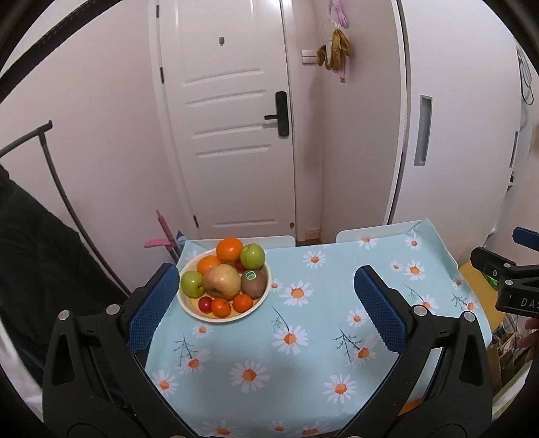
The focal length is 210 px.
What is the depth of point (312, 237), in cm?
161.4
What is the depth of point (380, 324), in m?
0.072
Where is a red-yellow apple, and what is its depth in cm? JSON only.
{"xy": [222, 281], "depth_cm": 34.6}
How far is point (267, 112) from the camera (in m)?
1.124
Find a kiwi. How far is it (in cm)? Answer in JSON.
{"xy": [253, 283], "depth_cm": 37.4}
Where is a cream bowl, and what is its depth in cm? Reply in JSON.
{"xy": [261, 302], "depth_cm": 34.1}
